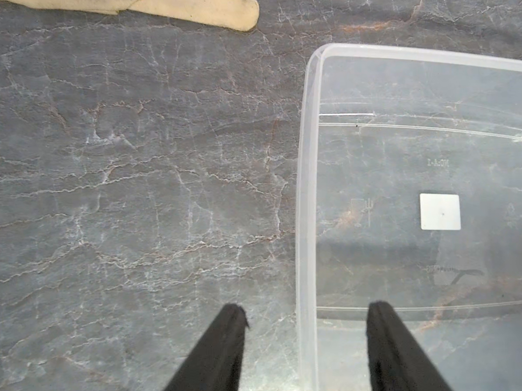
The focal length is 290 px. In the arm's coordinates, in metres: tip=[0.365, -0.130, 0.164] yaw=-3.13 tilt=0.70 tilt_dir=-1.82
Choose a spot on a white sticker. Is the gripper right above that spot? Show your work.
White sticker: pixel (439, 212)
Where the gripper would land: (260, 257)
Gap right in the picture ~ 0.163 m
Gap up in the picture ~ 0.034 m
Picture right, in the arm's axes = (cos(yaw), sin(yaw)) = (cos(-3.13), sin(-3.13)) = (-1.000, -0.012)
Picture up, in the arm's axes = (-sin(yaw), cos(yaw)) = (0.012, -1.000)
Move = gap right * picture right + gap up * picture up = 0.163 * (-1.000, -0.012) + 0.034 * (0.012, -1.000) = (-0.163, -0.036) m
Goal = tip + move = (0.365, -0.130) + (-0.163, -0.036) = (0.202, -0.166) m
Distance to move = sqrt((-0.163)**2 + (-0.036)**2) = 0.167 m
Lined up (within 0.02 m)? 0.167 >= 0.02, so no
